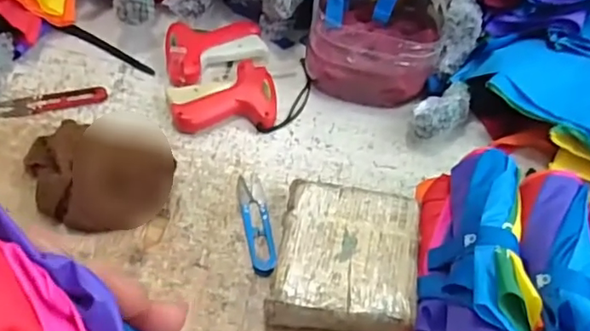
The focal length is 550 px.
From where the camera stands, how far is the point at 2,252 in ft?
0.526

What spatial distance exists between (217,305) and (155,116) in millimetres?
251

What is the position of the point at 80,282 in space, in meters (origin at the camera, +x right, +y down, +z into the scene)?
(-0.065, 0.035, 0.170)

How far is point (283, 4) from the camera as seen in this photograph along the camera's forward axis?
672mm

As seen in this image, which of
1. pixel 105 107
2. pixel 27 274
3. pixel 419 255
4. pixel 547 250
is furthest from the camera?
pixel 105 107

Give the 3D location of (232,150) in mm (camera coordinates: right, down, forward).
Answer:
(-68, -17, 612)

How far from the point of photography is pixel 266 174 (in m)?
0.596

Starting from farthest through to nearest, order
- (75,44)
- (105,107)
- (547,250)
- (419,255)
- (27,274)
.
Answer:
(75,44) > (105,107) > (419,255) > (547,250) > (27,274)

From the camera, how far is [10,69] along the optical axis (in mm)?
659

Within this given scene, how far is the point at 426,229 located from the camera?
508mm

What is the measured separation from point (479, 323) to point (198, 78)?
435 millimetres

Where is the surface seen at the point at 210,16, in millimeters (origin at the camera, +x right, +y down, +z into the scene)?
(-116, -205, 764)

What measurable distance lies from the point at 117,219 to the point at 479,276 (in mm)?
326

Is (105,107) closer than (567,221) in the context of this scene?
No

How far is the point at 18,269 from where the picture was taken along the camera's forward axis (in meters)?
0.160

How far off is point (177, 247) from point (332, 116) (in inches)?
9.79

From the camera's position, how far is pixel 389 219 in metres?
0.508

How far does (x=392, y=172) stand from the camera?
615 mm

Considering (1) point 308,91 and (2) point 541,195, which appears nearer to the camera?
(2) point 541,195

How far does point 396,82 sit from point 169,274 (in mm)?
341

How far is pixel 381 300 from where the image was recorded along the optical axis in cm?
45.5

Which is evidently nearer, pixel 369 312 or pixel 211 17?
pixel 369 312

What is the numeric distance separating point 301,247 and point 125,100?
0.302 meters
